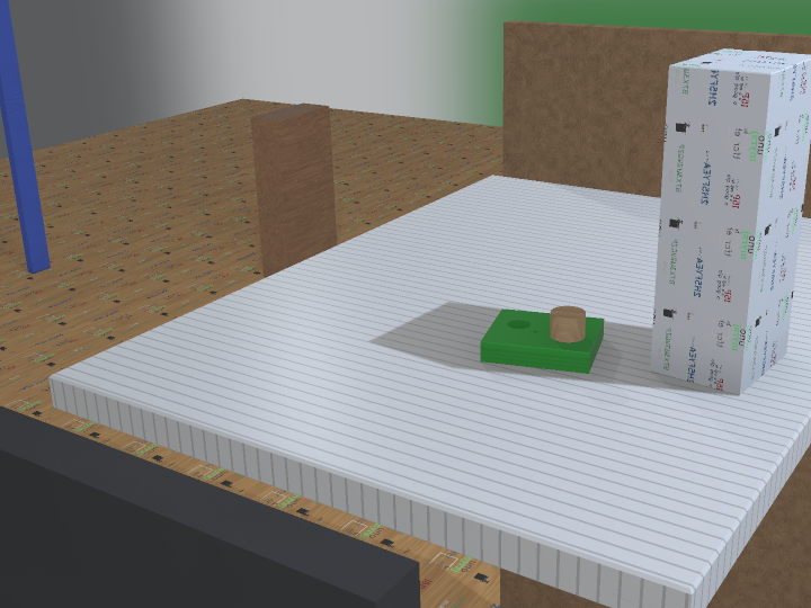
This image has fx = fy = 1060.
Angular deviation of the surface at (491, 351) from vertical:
0°
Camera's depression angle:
21°
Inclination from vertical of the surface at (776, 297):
0°
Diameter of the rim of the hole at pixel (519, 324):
1.9 cm
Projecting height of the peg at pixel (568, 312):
2.0 cm
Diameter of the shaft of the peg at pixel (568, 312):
2.7 cm
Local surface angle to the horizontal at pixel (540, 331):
1°
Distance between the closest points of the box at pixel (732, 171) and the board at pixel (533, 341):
4.4 cm
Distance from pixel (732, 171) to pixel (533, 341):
20.1 cm
